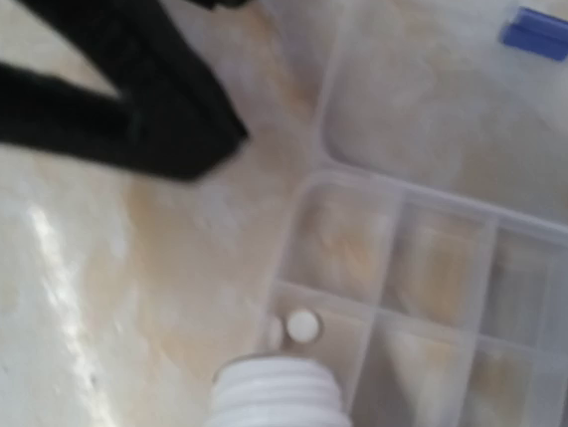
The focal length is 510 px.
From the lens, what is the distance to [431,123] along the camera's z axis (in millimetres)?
154

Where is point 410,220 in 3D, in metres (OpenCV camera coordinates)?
(0.036, 0.002, 0.145)

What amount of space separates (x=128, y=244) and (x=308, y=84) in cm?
7.5

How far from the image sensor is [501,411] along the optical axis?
127 millimetres

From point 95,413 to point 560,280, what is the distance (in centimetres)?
13.8

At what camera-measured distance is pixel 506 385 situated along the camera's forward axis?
0.424 ft

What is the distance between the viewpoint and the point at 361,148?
0.498ft

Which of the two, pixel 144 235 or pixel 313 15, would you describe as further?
pixel 313 15

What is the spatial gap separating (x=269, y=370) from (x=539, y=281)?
90 mm

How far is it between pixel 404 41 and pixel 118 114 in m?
0.117

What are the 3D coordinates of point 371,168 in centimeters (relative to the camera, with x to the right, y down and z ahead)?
(2.6, -1.3, 15.0)

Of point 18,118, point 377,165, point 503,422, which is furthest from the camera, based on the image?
point 377,165

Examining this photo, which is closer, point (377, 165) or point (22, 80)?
point (22, 80)

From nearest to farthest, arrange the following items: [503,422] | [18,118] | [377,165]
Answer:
1. [18,118]
2. [503,422]
3. [377,165]

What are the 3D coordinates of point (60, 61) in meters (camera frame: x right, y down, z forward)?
(-0.078, -0.053, 0.164)

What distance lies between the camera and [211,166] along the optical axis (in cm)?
8.3

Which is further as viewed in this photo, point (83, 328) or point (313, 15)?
point (313, 15)

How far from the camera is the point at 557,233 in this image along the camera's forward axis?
0.142 m

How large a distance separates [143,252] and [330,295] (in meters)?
0.055

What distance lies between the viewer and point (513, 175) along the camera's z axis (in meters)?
0.148

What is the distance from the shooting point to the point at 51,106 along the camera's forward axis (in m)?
0.073

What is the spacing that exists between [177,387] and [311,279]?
0.047 meters

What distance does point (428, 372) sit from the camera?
131 millimetres
